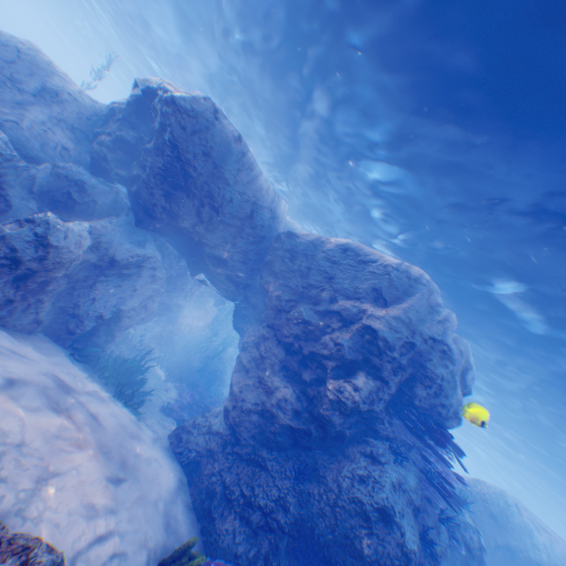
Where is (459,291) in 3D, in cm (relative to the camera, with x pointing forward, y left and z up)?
(1280, -798, -38)

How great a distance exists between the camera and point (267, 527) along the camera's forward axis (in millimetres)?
6199

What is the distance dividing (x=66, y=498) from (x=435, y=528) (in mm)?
8083

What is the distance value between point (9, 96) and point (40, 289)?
16.7 ft

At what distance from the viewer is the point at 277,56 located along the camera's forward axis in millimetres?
10695

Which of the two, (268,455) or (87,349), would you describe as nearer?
(268,455)

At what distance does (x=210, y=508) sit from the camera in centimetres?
667

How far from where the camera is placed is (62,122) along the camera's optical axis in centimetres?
794

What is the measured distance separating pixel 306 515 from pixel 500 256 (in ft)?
31.7

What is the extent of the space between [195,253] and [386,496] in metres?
8.50

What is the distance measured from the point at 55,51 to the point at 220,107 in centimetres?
8645

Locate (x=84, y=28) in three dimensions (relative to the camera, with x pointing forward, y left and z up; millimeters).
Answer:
(30391, 21321, 27304)

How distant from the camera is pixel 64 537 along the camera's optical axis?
3.50 m

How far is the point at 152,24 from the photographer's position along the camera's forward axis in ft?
55.4

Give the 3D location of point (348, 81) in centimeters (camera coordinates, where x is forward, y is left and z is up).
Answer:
(904, -210, 643)

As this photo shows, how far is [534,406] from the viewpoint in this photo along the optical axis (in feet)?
50.0

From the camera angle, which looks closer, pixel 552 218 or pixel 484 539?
pixel 552 218

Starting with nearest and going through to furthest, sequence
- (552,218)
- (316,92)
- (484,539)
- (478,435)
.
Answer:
1. (552,218)
2. (316,92)
3. (484,539)
4. (478,435)

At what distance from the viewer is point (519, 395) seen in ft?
51.4

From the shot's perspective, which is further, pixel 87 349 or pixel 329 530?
pixel 87 349

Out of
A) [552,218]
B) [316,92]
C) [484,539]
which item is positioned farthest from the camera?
[484,539]

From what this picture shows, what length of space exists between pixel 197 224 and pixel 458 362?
28.0ft

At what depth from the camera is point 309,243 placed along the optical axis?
9.35 m
